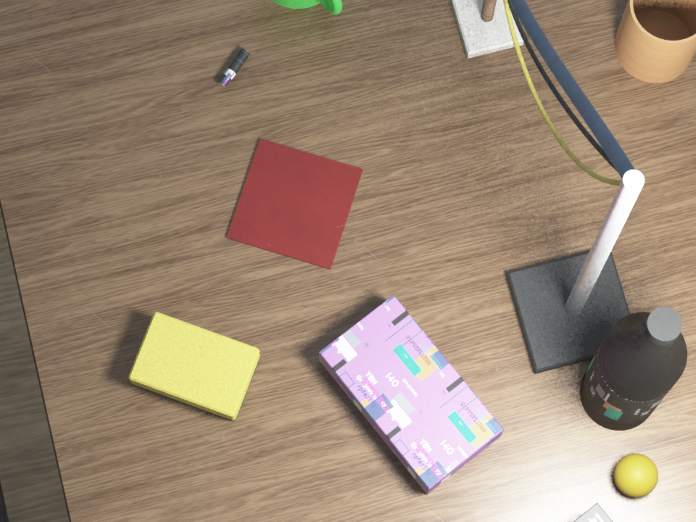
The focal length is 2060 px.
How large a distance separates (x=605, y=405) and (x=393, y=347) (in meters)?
0.214

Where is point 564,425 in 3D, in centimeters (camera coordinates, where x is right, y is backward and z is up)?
(21.3, -202.4, -16.2)

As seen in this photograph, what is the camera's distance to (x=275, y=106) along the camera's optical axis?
2108mm

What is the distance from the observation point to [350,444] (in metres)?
2.019

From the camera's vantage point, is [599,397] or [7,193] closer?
[599,397]

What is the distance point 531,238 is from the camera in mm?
2073

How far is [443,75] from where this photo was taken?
211.7cm

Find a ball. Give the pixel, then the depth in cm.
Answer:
[636, 475], 196.9 cm

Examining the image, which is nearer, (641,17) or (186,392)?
(186,392)

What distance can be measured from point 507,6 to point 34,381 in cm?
103.1

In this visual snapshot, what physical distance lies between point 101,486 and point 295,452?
192 mm

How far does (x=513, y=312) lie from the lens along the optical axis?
205.3 cm

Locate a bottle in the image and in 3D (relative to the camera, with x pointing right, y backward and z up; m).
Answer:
[634, 369], at (0.254, -1.820, -0.096)

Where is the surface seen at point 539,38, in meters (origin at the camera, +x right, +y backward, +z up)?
(0.173, -1.854, 0.200)

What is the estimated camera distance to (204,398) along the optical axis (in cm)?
199.8

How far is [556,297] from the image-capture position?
2.042m

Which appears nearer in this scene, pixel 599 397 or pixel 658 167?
pixel 599 397

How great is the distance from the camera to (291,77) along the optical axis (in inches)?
83.31

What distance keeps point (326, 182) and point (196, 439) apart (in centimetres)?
29.2
